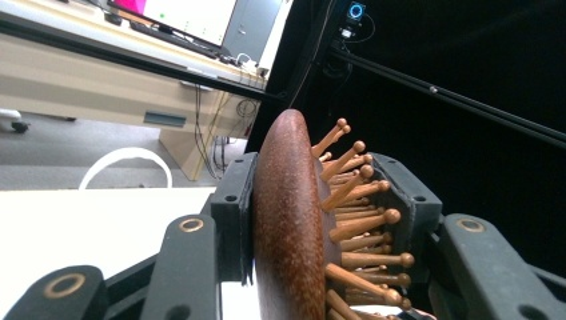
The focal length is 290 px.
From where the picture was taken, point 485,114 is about 39.5 in away.
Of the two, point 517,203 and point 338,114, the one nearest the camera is point 517,203.
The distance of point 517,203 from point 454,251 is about 47.3 in.
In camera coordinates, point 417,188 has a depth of 3.4 in.
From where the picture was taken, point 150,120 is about 57.5 in away.
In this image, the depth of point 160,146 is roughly 79.5 in.
